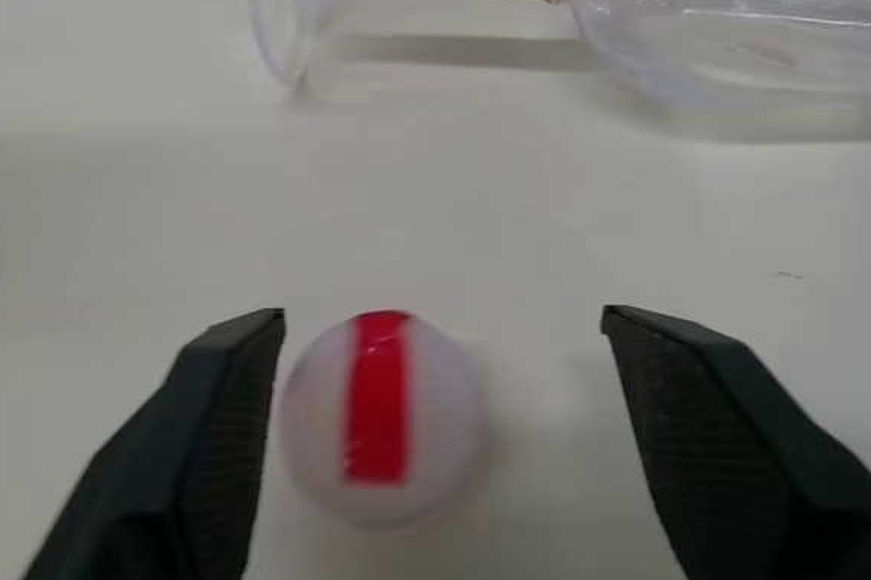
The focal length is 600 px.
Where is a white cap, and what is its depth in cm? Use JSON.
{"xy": [382, 414], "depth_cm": 9.2}
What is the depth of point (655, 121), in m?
0.164
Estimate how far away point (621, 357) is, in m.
0.093
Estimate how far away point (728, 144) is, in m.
0.160
